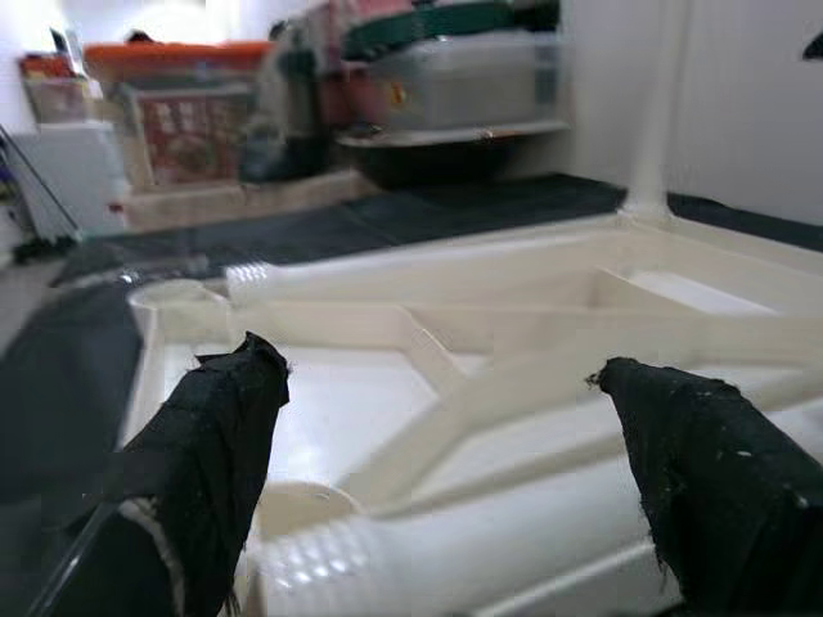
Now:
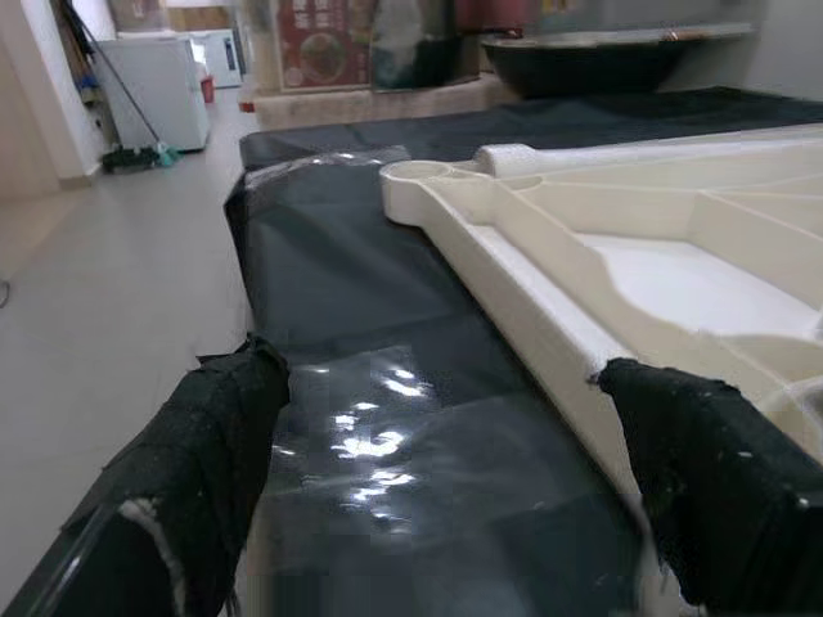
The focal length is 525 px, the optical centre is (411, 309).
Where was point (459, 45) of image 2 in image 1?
[329, 140]
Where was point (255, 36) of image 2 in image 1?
[123, 141]
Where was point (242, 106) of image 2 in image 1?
[111, 207]
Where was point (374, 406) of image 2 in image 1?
out of view
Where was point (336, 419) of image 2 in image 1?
out of view
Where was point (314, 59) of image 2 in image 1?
[183, 160]
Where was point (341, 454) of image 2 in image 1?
out of view
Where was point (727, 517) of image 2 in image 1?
on the gripper
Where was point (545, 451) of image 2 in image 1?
out of view
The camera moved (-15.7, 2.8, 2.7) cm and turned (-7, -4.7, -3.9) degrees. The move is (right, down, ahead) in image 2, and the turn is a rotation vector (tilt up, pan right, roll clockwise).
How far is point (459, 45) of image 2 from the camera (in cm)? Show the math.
Match in image 1: (329, 140)
Lens distortion: small
Corrected for the turn = (329, 140) rotated by (7, 4.7, 3.9) degrees = (384, 64)
Disparity in x = 384 - 459 = -75 px
Pixels from centre = 384 - 411 = -27 px
Depth = (focal length * move right - pixels from centre * move ahead) / disparity = (525 * (-15.7) - (-27) * 2.7) / (-75) = (-8242.5 - (-72.9)) / (-75) = -8169.6 / (-75) = 108.9 cm
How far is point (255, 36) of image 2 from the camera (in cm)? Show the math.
Match in image 1: (123, 141)
Lens distortion: small
Corrected for the turn = (123, 141) rotated by (7, 4.7, 3.9) degrees = (178, 57)
Disparity in x = 178 - 255 = -77 px
Pixels from centre = 178 - 411 = -233 px
Depth = (focal length * move right - pixels from centre * move ahead) / disparity = (525 * (-15.7) - (-233) * 2.7) / (-77) = (-8242.5 - (-629.1)) / (-77) = -7613.4 / (-77) = 98.9 cm
